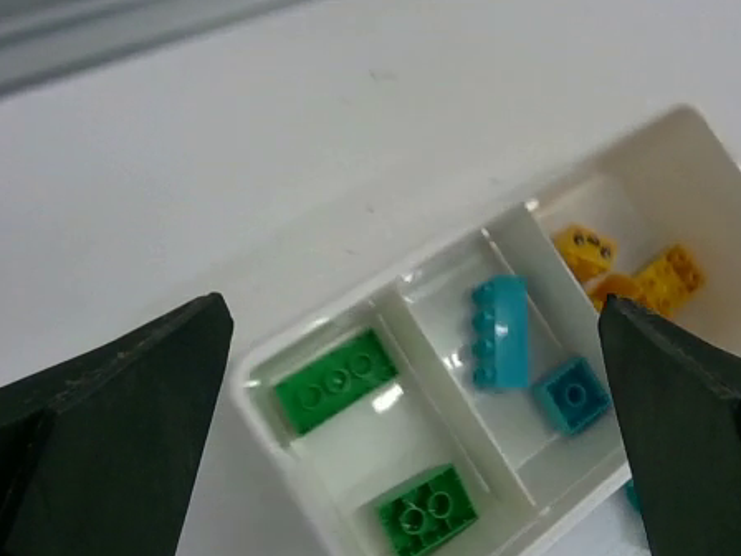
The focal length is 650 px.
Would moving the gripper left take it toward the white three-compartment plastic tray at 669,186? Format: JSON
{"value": false}
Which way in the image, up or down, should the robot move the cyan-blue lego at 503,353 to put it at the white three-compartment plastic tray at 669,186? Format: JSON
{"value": "up"}
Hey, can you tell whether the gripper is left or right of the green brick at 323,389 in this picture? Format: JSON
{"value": "right"}
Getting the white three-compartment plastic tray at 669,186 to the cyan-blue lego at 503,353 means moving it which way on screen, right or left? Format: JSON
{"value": "left"}
